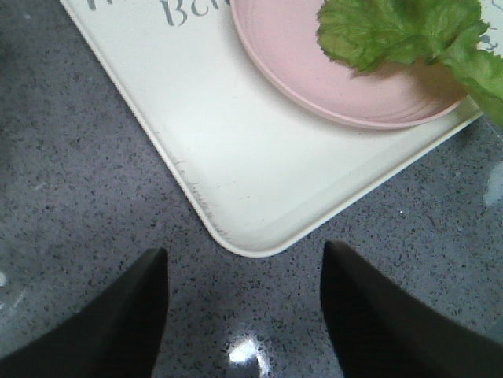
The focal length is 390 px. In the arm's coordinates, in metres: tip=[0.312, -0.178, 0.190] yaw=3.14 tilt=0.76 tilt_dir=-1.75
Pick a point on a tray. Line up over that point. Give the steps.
Tray: pixel (266, 169)
Going straight down, the gripper lands at: (204, 293)
Gap right in the picture ≈ 0.038 m
Gap up in the picture ≈ 0.080 m
Picture right, in the arm's axes = (cos(yaw), sin(yaw)) = (cos(3.14), sin(3.14)) = (-1.000, 0.002)
Picture up, in the arm's axes = (-sin(yaw), cos(yaw)) = (-0.002, -1.000)
Move = gap right · picture right + gap up · picture up = 0.038 · (-1.000, 0.002) + 0.080 · (-0.002, -1.000) = (-0.038, -0.080) m
Goal = tip + move = (0.312, -0.178) + (-0.038, -0.080) = (0.274, -0.258) m
Distance to move = √((-0.038)² + (-0.080)²) = 0.089 m
Lined up before moving (within 0.02 m)? 0.089 ≥ 0.02, so no
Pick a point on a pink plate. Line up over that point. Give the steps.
Pink plate: pixel (398, 96)
Going straight down, the gripper lands at: (204, 293)
Gap right in the picture ≈ 0.143 m
Gap up in the picture ≈ 0.146 m
Picture right, in the arm's axes = (cos(yaw), sin(yaw)) = (cos(3.14), sin(3.14)) = (-1.000, 0.002)
Picture up, in the arm's axes = (-sin(yaw), cos(yaw)) = (-0.002, -1.000)
Move = gap right · picture right + gap up · picture up = 0.143 · (-1.000, 0.002) + 0.146 · (-0.002, -1.000) = (-0.143, -0.146) m
Goal = tip + move = (0.312, -0.178) + (-0.143, -0.146) = (0.169, -0.324) m
Distance to move = √((-0.143)² + (-0.146)²) = 0.204 m
Lined up before moving (within 0.02 m)? 0.204 ≥ 0.02, so no
